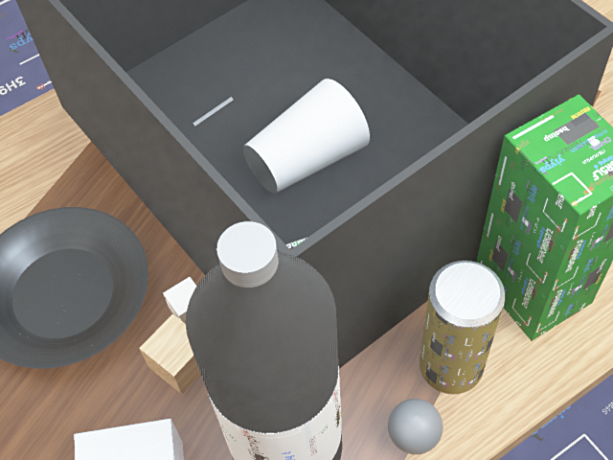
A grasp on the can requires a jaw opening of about 50 mm.
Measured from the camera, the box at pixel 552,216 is 626 mm away.
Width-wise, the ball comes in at 41 mm.
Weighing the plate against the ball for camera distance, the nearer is the ball.
